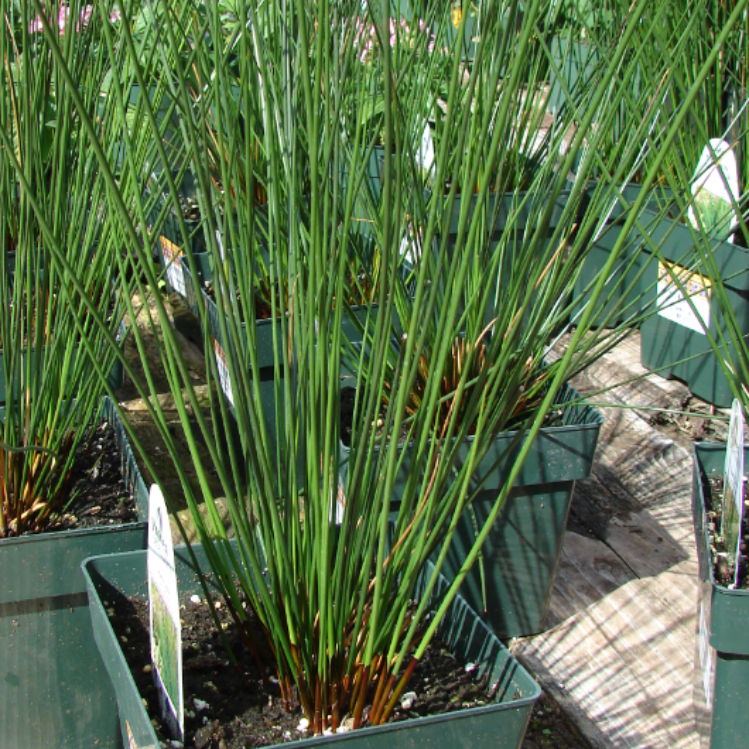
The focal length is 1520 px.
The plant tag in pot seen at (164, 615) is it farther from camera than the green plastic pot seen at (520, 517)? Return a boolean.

false

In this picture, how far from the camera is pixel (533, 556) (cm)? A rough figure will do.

75

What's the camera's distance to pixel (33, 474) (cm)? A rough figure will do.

71

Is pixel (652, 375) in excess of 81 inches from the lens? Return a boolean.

false

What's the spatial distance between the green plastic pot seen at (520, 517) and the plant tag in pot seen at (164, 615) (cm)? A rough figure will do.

25

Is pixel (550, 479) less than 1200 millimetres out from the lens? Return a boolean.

true

